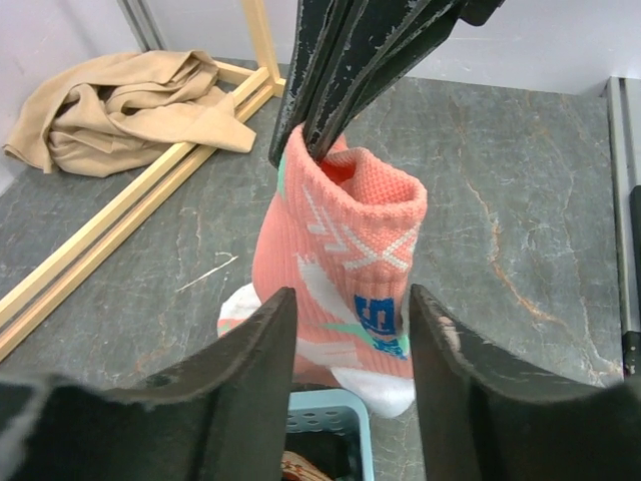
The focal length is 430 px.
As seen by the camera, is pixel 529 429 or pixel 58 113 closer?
pixel 529 429

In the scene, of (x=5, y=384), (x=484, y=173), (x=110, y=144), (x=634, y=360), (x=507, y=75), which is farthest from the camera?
(x=507, y=75)

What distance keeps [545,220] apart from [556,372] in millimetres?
163

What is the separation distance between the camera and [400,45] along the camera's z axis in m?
0.120

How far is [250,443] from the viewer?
8.5 cm

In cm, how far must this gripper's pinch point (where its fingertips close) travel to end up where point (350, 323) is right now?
1.6

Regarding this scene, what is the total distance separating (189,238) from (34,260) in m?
0.172

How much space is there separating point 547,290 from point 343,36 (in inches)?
14.06

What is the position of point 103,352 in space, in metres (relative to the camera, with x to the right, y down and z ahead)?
(-0.199, 0.103, 0.416)

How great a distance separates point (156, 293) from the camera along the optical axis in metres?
0.447

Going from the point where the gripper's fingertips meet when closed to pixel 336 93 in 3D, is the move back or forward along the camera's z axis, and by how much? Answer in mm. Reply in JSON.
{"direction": "back", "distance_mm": 29}

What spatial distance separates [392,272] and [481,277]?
12.39 inches

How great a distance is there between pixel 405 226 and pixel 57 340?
0.430 metres

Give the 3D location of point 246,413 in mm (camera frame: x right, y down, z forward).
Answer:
(-13, 32, 81)

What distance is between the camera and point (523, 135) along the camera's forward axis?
510mm

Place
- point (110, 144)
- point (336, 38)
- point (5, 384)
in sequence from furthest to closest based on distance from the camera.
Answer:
point (110, 144) → point (336, 38) → point (5, 384)

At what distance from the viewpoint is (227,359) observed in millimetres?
88

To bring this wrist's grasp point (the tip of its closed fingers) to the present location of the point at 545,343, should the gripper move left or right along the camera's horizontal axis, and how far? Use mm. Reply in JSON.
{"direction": "right", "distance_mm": 184}

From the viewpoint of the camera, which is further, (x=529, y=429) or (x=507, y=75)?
(x=507, y=75)

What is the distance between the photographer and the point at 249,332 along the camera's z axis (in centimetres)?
10.4

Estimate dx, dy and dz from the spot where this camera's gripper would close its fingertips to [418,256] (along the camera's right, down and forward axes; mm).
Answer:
(87, -3, 280)

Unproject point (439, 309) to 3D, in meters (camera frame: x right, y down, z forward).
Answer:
(0.033, 0.019, 0.117)

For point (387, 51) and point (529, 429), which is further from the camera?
point (387, 51)

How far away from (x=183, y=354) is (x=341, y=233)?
33.0cm

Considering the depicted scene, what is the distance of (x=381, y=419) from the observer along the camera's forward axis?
1.126 feet

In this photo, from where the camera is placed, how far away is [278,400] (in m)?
0.112

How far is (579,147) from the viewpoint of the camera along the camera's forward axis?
48.6 centimetres
